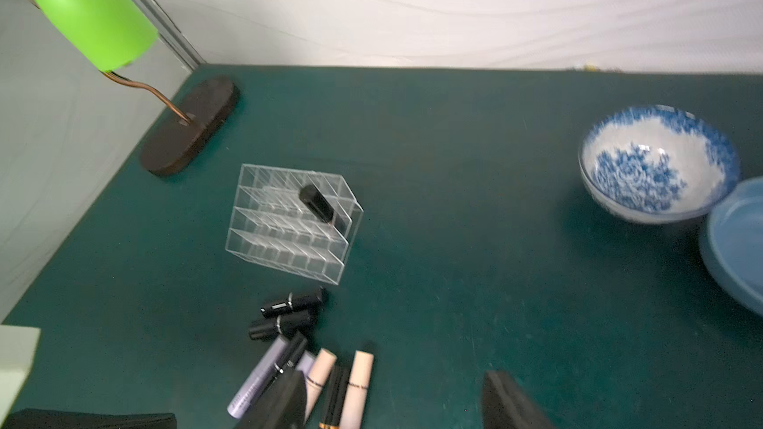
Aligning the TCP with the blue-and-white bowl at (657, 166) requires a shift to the right.
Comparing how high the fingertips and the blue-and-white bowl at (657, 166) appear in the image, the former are lower.
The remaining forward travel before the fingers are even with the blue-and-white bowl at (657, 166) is 235 mm.
